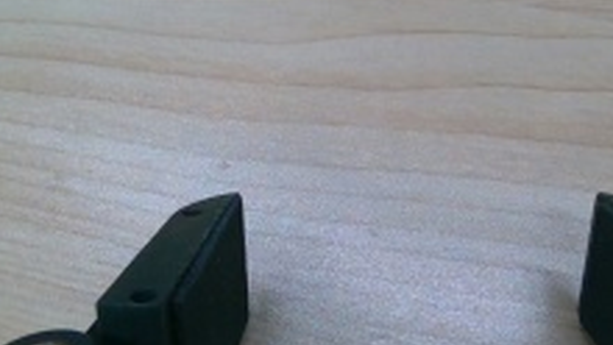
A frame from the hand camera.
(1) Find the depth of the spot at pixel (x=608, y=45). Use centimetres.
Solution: 13.9
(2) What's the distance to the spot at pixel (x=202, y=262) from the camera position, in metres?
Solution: 0.077
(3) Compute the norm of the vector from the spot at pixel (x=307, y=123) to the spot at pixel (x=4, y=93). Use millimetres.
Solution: 70
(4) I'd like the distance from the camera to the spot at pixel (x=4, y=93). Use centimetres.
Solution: 14.5
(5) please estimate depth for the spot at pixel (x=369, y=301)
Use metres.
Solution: 0.113
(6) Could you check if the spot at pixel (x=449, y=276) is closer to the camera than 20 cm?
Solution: Yes
